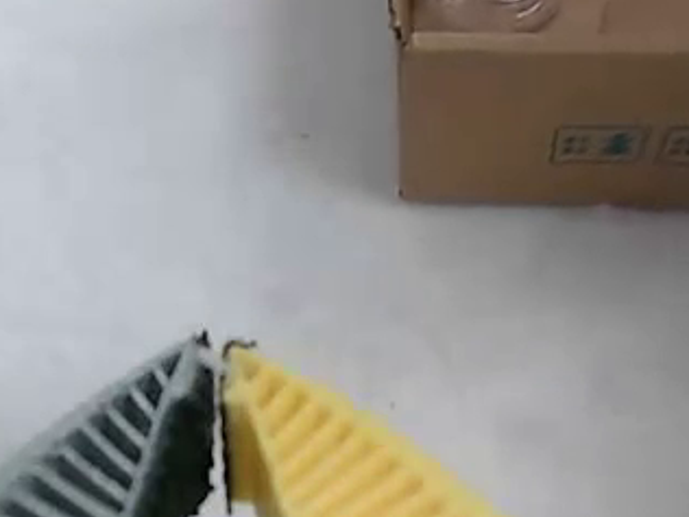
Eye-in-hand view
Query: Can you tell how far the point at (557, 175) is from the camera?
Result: 230 millimeters
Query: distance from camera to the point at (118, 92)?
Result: 267 millimeters
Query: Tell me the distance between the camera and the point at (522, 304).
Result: 223 millimeters
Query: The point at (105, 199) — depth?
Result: 247 millimeters
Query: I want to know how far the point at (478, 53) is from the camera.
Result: 200 millimeters
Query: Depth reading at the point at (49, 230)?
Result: 242 millimeters
